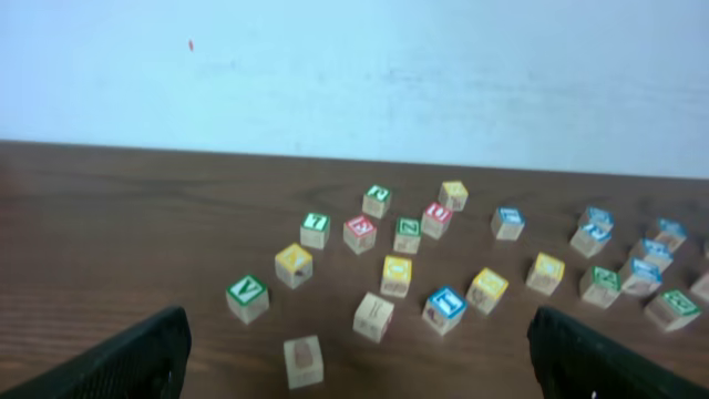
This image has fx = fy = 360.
If the block at x=374, y=310 stays put and the cube at x=247, y=294 is nudged sideways toward it, is the cube at x=247, y=294 nudged right or left? right
If the robot shifts sideways to the camera's left, does it go toward or away from the cube at x=247, y=294? toward
